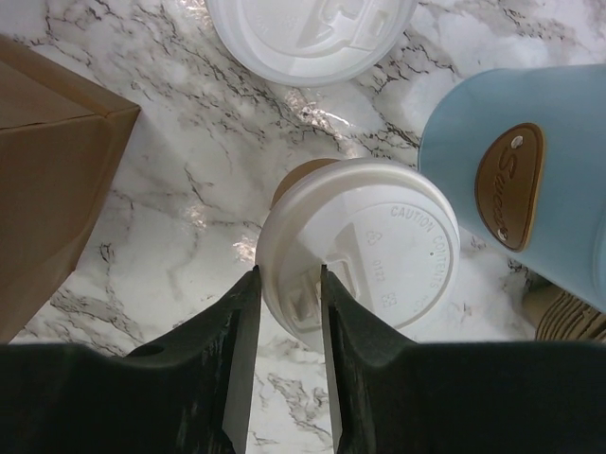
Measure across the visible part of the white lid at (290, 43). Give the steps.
Real span ≈ 7.8 cm
Endpoints: (223, 43), (395, 43)
Span in pixels = 395 − 223 = 172 px
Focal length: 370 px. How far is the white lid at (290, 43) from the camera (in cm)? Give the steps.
Depth = focal length × real span ÷ span in pixels = 370 × 7.8 ÷ 172 = 16.8 cm
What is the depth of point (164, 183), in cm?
22.3
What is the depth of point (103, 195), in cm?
20.4
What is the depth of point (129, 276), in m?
0.239
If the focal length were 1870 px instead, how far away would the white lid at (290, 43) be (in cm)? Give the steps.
Depth = focal length × real span ÷ span in pixels = 1870 × 7.8 ÷ 172 = 84.8 cm
